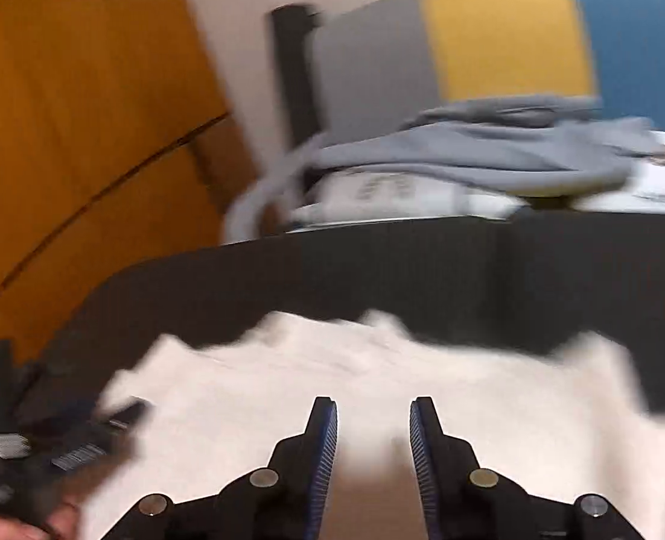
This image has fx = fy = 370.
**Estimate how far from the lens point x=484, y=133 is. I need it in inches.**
The depth is 27.9 in.

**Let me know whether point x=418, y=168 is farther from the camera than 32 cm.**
yes

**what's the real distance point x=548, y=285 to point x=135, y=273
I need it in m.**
It comes to 0.718 m.

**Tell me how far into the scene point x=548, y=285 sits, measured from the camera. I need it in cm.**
The camera is 27.4 cm from point x=548, y=285.

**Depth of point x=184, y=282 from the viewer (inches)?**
21.3 in.

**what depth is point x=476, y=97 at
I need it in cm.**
Looks like 81.5 cm.

